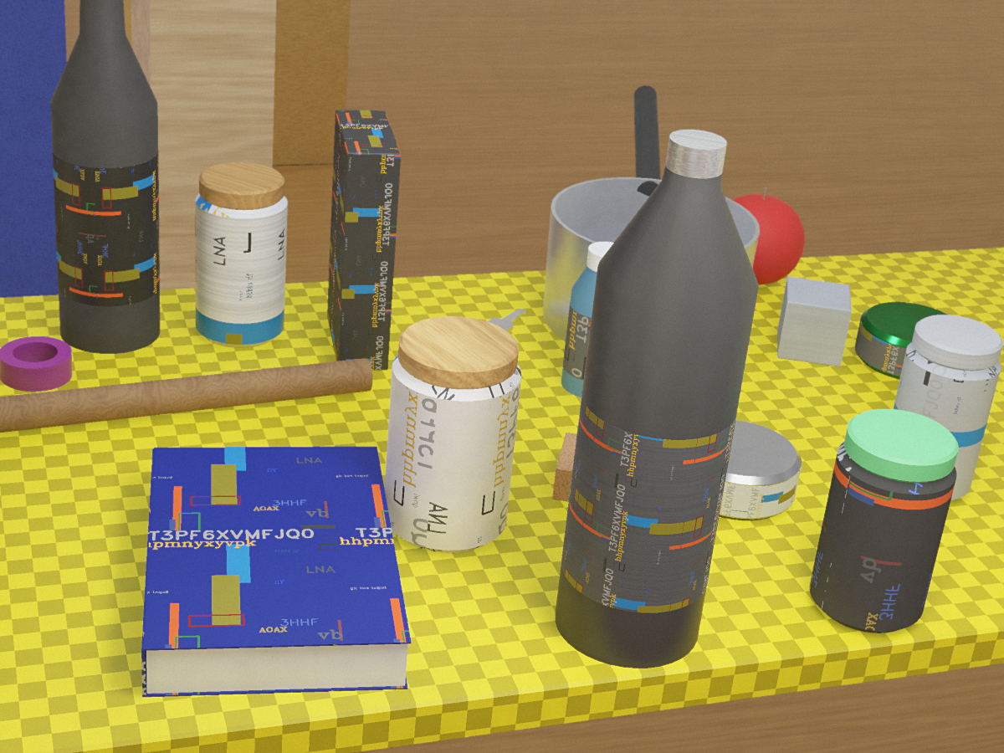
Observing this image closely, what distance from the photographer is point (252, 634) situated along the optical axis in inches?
36.17

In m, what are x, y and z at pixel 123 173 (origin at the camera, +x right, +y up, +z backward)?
(-0.273, 0.146, -1.200)

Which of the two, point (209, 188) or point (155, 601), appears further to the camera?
point (209, 188)

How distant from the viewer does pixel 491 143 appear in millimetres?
3902

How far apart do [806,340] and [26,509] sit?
0.63 meters

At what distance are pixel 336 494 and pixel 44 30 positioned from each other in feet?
5.67

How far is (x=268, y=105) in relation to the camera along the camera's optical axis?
2.37 meters

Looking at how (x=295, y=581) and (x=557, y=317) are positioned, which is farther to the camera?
(x=557, y=317)

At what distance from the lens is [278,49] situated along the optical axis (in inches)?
138.93

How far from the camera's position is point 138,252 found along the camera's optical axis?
4.056 feet

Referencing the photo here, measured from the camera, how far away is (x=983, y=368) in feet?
3.68

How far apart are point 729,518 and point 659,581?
19.3 cm

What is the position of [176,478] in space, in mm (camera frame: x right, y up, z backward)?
(-206, -65, -1053)

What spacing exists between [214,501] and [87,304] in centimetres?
28.0

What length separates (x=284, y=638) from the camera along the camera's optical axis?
36.14 inches

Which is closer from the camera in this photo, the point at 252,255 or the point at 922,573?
the point at 922,573

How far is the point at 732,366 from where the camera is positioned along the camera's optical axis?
0.90 metres

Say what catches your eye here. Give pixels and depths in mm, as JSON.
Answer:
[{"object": "box", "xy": [362, 236], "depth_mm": 1221}, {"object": "jar", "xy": [883, 520], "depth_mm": 984}]
